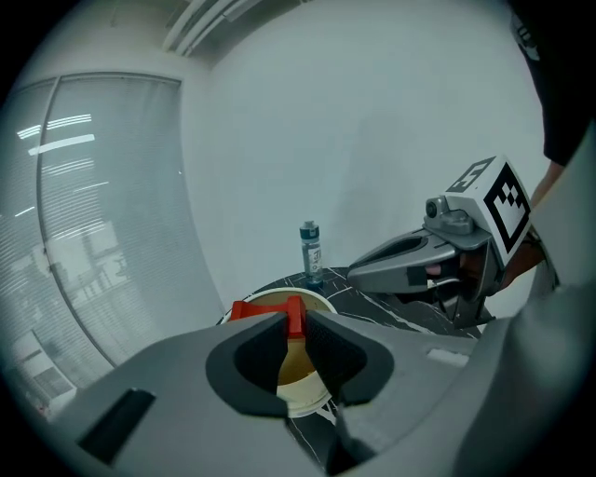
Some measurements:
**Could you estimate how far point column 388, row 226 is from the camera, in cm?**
I'd estimate 60.0 cm.

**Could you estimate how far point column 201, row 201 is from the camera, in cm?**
I'd estimate 101.2 cm.

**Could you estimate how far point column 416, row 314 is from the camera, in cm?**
I'd estimate 31.5 cm.

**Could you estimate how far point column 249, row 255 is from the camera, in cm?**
I'd estimate 103.2 cm.

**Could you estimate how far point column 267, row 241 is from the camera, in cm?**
I'd estimate 92.8 cm.

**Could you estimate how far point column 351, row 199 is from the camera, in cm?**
I'd estimate 64.6 cm.

